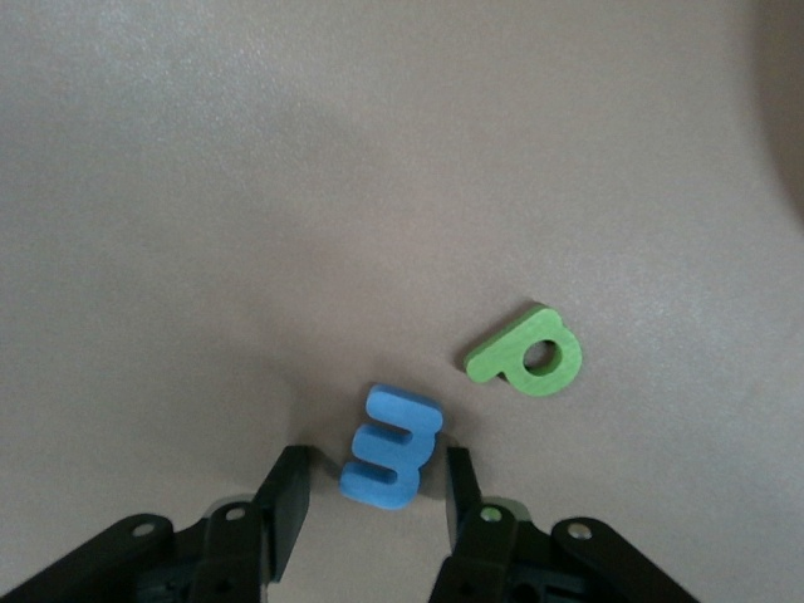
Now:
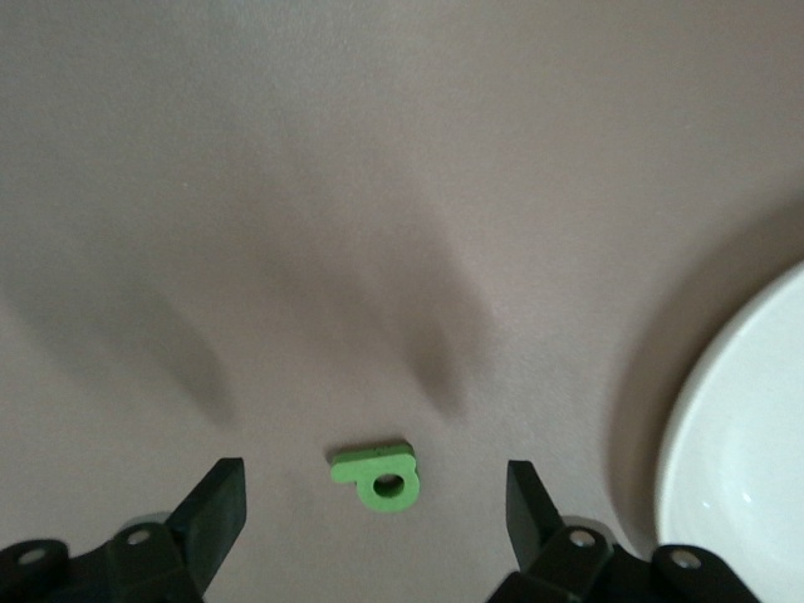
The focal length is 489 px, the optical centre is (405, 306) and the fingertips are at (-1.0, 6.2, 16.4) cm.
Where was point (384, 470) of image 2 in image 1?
[527, 341]
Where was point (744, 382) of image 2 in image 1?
out of view
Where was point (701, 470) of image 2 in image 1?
out of view
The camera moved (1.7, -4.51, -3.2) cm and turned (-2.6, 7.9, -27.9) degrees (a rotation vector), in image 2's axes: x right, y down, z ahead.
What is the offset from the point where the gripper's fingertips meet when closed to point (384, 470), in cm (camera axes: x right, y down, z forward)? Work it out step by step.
Same point in image 1: (527, 341)
Lens distortion: small
Corrected for the turn = (527, 341) rotated by (2.6, -7.9, 27.9) degrees = (435, 355)
Disparity in y = 355 - 470 = -115 px
Pixels from centre = 355 - 306 = 49 px
Depth = (focal length × move down - pixels from centre × move ahead) / disparity = (489 × (-4.51) - 49 × (-3.2)) / (-115) = (-2205.39 - (-156.8)) / (-115) = -2048.59 / (-115) = 17.8 cm
Right of the camera = (x - centre x) × depth / focal length = (384 - 405) × 17.8 / 489 = -0.8 cm
Down from the camera = (y - centre y) × depth / focal length = (470 - 306) × 17.8 / 489 = 6.0 cm
From the fingertips = (right, down, depth) - fingertips = (-0.8, 6.0, 17.8) - (-1.0, 6.2, 16.4) = (0.2, -0.2, 1.4) cm
Between the fingers? maybe
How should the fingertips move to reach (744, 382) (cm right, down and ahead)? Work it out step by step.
Same point in image 1: out of view, so can't triangulate
Estimated depth ≈ 17.6 cm
Right of the camera = (x - centre x) × depth / focal length = (744 - 405) × 17.6 / 489 = 12.2 cm
Down from the camera = (y - centre y) × depth / focal length = (382 - 306) × 17.6 / 489 = 2.7 cm
From the fingertips = (right, down, depth) - fingertips = (12.2, 2.7, 17.6) - (-1.0, 6.2, 16.4) = (13.2, -3.5, 1.2) cm
Between the fingers? no
